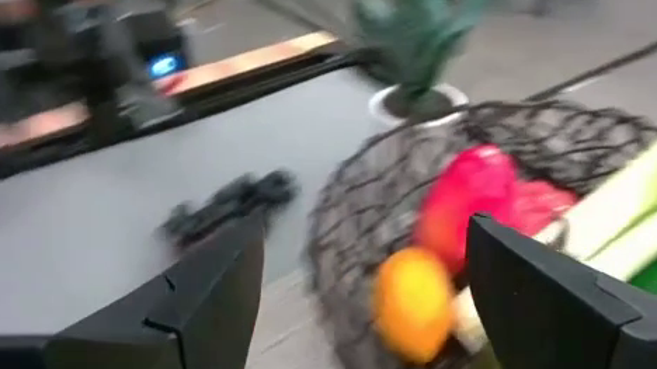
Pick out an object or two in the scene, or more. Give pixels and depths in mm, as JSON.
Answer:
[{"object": "orange fruit", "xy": [414, 306], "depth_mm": 297}]

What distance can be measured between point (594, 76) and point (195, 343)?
2.67m

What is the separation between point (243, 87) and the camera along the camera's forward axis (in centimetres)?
67.1

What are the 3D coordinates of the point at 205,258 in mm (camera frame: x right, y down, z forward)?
(-22, 13, 82)

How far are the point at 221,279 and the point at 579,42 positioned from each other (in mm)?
3023

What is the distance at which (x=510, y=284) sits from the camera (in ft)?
0.28

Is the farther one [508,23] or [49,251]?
[508,23]

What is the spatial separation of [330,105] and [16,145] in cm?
41.3

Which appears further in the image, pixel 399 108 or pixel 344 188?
pixel 399 108

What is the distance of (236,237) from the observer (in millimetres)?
92

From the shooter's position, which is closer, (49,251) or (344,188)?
(344,188)

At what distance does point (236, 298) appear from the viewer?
8.4cm

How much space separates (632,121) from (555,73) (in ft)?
7.37

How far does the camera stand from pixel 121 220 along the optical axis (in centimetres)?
47.8

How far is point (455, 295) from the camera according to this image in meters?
0.32

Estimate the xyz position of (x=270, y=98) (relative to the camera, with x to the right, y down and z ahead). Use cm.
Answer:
(-8.4, -12.4, 65.5)

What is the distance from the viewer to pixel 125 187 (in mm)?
522

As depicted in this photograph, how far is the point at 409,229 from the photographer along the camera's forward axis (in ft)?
1.29
